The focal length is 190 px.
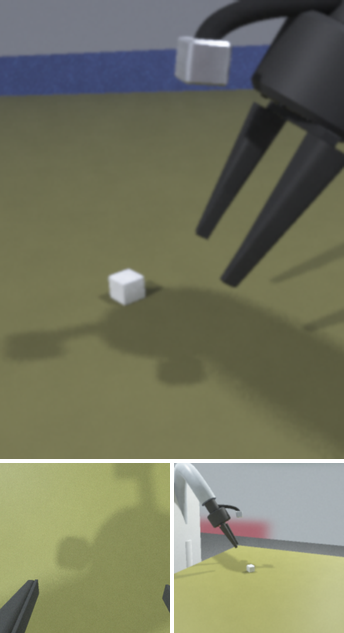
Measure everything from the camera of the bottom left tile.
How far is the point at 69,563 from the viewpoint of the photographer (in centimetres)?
18.1

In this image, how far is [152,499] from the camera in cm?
19.3

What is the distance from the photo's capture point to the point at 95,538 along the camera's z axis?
18.6 cm

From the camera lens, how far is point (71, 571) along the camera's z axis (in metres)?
0.18

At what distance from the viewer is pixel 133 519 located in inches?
7.46

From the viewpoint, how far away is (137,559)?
0.18 meters

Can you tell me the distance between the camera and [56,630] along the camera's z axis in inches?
6.79

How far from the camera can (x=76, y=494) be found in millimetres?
191

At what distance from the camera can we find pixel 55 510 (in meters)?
0.19

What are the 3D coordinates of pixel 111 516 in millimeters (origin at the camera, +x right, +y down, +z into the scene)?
(26, -31, 189)

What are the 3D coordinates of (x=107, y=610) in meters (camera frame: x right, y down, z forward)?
(0.021, 0.058, 0.176)

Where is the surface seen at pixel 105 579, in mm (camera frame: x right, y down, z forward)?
(19, 30, 180)
